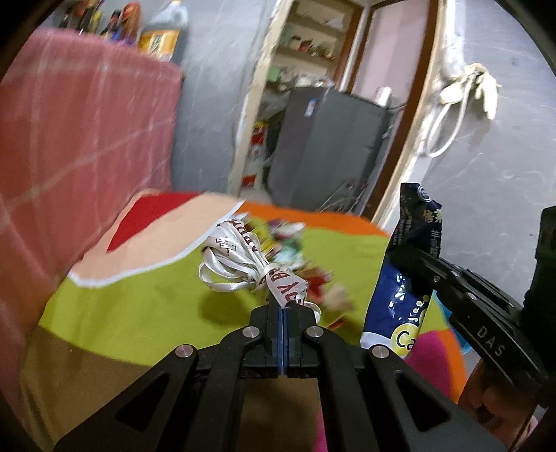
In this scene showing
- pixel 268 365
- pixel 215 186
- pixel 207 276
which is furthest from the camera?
pixel 215 186

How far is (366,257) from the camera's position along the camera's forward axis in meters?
0.30

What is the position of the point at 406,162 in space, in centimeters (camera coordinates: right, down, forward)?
(57.3, -32.1, 79.6)

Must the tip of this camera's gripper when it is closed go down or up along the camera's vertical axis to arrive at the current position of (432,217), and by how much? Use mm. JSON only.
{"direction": "up", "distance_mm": 45}

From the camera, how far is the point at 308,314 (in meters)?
0.09

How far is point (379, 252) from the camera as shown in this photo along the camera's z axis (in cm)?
32.1

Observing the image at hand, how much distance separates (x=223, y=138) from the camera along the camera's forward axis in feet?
2.00

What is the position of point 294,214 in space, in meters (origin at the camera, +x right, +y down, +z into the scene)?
(0.027, -0.035, 0.369)

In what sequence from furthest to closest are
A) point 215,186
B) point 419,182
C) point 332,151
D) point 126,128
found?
point 332,151 > point 419,182 > point 215,186 > point 126,128

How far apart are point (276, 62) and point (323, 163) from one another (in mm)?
1186

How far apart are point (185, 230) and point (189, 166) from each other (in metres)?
0.48

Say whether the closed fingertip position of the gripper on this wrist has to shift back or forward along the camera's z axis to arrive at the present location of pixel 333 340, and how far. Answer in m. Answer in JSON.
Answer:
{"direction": "back", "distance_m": 0.058}

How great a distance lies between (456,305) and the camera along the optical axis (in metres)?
0.08

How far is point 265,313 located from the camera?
0.312ft

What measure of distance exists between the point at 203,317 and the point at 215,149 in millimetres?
591

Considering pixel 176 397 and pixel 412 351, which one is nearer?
pixel 176 397

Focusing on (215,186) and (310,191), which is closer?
(215,186)

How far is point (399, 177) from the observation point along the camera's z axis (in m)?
0.84

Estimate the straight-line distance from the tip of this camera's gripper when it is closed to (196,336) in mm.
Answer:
82

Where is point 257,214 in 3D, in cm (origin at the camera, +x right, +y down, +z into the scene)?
(-3.4, -3.1, 33.3)

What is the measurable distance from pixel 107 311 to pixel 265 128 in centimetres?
161.5

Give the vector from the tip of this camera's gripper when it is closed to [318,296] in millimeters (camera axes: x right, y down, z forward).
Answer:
(42, 32, 89)

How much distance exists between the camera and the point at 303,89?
107.5 centimetres

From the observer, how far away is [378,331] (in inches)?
4.50

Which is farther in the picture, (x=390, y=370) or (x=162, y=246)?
(x=162, y=246)

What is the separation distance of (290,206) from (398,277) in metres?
1.12

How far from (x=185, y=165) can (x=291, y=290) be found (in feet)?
2.14
